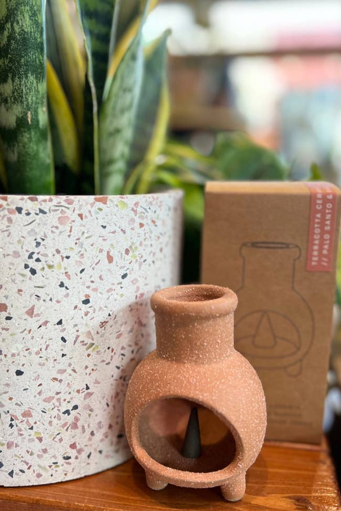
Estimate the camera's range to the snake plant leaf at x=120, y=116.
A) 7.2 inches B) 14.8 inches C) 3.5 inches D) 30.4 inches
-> B) 14.8 inches
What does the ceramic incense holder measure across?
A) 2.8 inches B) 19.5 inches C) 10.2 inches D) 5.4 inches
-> A) 2.8 inches
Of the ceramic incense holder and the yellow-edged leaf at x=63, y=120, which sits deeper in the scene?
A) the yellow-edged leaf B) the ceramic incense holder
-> A) the yellow-edged leaf
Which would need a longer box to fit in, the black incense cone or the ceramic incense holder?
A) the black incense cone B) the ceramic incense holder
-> B) the ceramic incense holder
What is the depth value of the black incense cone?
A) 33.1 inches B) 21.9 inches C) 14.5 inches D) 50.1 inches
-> C) 14.5 inches
